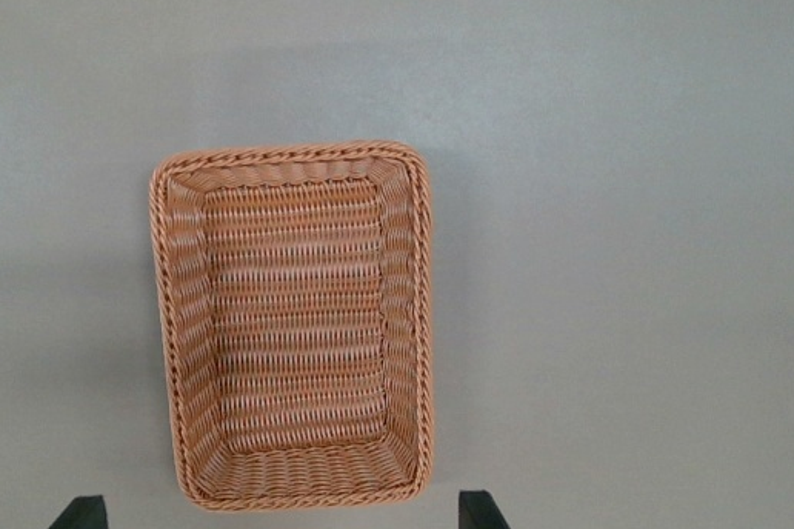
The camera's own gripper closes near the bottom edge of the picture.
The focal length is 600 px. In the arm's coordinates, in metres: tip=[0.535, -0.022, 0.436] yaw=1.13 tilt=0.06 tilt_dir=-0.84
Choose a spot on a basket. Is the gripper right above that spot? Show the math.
Basket: at (291, 249)
Where the gripper would land: (318, 272)
Error right in the image ~ -0.026 m
Error up in the image ~ 0.023 m
Image right, in the arm's axes = (cos(yaw), sin(yaw)) = (cos(1.13), sin(1.13)) = (0.427, 0.904)
Image up, in the arm's axes = (-sin(yaw), cos(yaw)) = (-0.904, 0.427)
Move = error right * image right + error up * image up = -0.026 * (0.427, 0.904) + 0.023 * (-0.904, 0.427) = (-0.032, -0.014) m
Goal = tip + move = (0.535, -0.022) + (-0.032, -0.014) = (0.503, -0.036) m
Distance to move = sqrt((-0.032)**2 + (-0.014)**2) = 0.035 m
Lined up (within 0.02 m)? 0.035 >= 0.02, so no
